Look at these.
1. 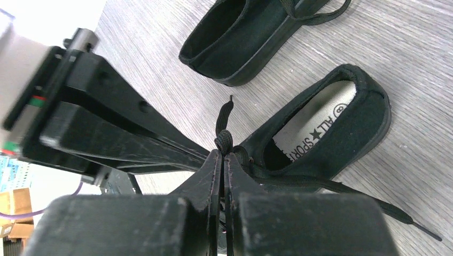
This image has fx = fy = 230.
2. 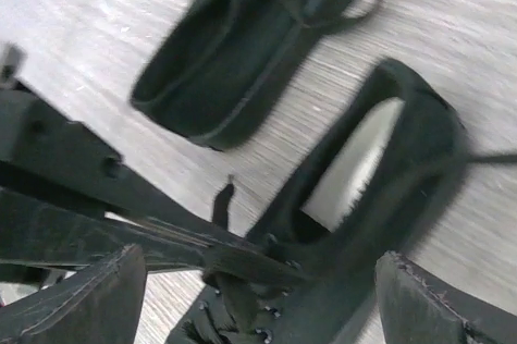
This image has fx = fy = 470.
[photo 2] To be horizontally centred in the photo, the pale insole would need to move left.
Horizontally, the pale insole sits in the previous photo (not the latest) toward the right.
